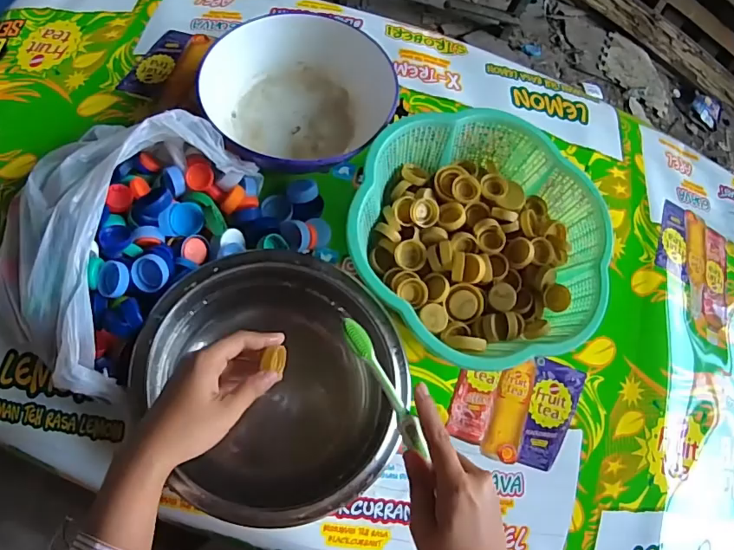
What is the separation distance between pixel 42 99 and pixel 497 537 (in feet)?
2.273

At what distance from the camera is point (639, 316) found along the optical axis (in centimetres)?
58.0

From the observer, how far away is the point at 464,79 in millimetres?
659

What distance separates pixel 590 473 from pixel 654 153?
1.494 feet

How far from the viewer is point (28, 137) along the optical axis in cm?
54.7

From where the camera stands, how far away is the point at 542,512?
478 millimetres

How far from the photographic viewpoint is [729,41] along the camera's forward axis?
1682 millimetres

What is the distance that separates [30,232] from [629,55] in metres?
2.138

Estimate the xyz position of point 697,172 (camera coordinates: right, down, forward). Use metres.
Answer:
(0.501, -0.162, 0.686)

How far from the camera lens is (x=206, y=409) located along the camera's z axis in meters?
0.345

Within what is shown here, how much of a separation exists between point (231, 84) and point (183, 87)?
0.061 metres

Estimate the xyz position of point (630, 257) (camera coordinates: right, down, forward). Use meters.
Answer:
(0.325, -0.026, 0.603)

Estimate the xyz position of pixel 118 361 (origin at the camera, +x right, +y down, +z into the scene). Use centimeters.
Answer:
(-20.7, 7.0, 40.8)

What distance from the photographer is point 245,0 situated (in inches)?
26.28

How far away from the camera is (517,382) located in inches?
20.80

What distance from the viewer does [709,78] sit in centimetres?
178.1
